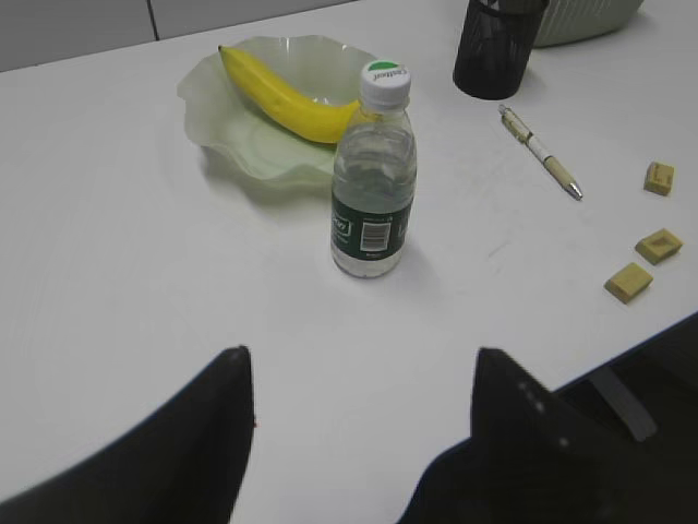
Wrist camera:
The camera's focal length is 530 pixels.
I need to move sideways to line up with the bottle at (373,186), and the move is 1.3 cm right.
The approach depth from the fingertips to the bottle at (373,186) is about 25.0 cm.
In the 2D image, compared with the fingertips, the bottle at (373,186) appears higher.
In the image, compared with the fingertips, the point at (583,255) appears higher.
